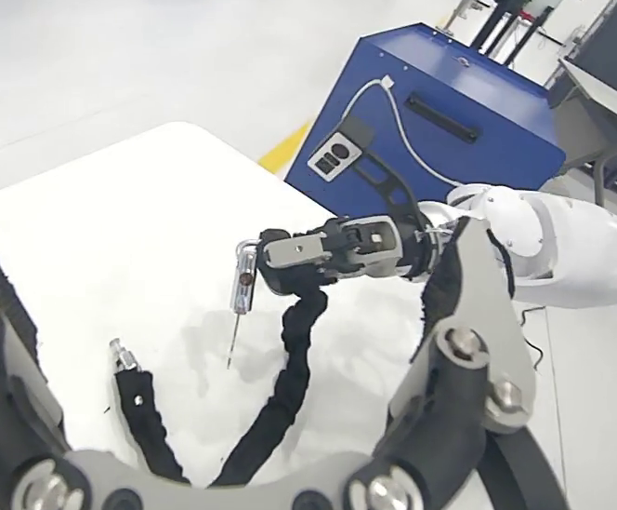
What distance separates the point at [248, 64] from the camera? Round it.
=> Approx. 2.67 meters.
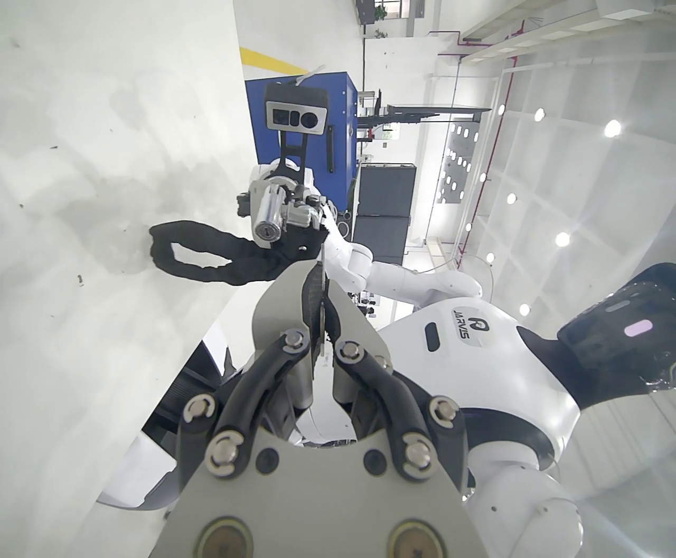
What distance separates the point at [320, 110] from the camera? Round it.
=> Approx. 0.25 meters.
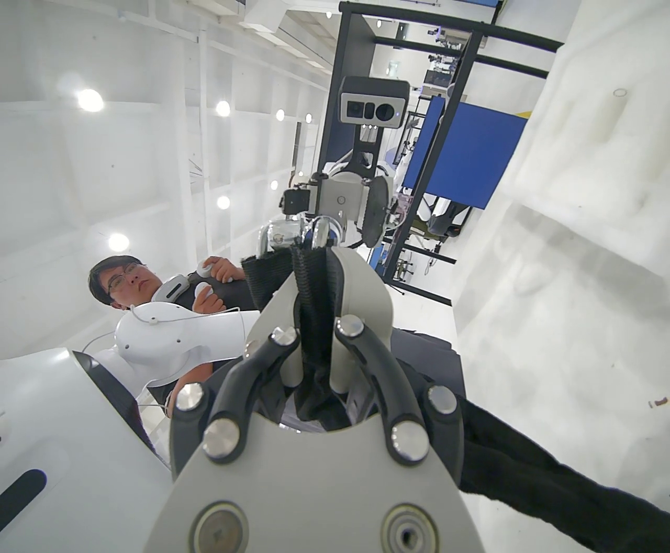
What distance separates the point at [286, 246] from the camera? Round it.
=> Approx. 0.13 meters.
